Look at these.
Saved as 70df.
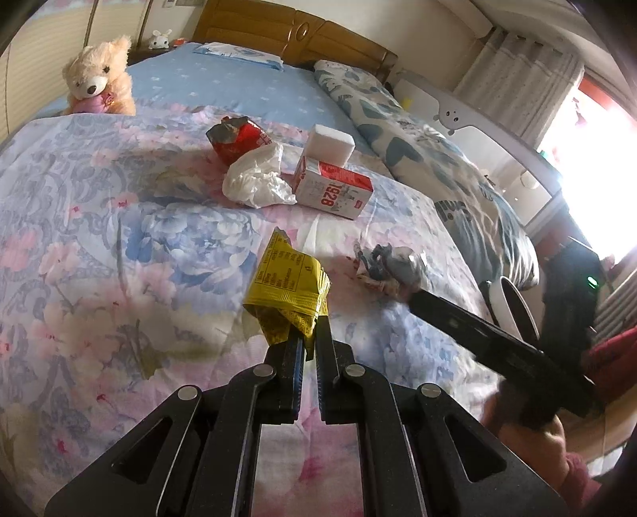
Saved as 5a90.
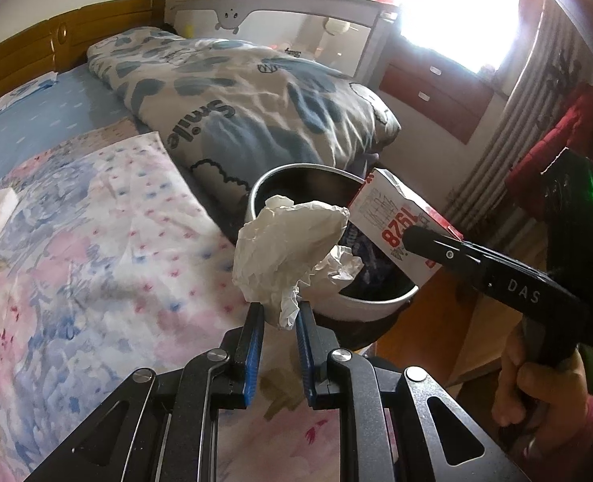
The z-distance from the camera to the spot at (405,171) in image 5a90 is 148 centimetres.
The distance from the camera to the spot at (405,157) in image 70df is 66 centimetres.
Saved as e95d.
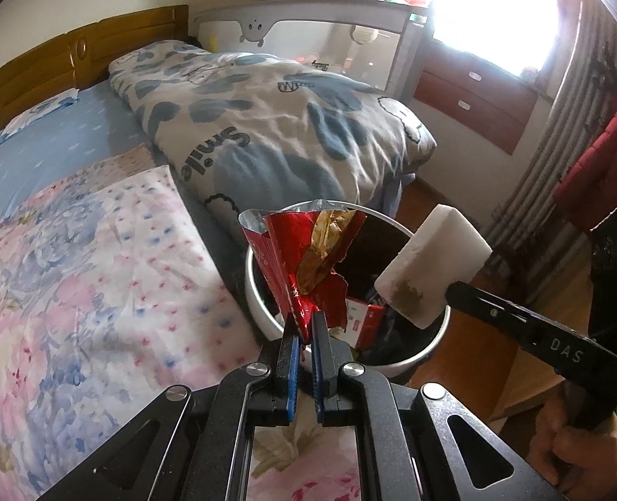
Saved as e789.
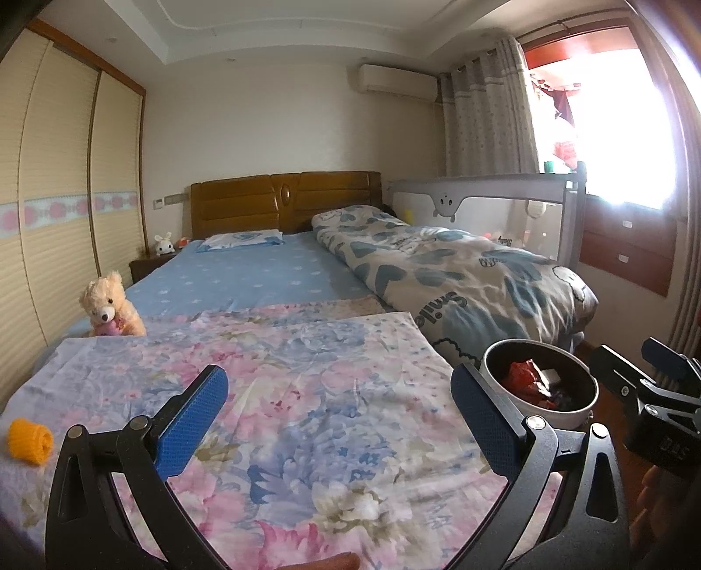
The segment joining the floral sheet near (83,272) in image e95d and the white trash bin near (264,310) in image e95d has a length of 21 centimetres.
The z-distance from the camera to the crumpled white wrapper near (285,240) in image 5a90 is 10 centimetres.
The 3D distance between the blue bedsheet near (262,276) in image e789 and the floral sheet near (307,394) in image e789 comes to 90 centimetres.
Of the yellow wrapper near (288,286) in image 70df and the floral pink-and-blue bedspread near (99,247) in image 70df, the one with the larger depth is the floral pink-and-blue bedspread.
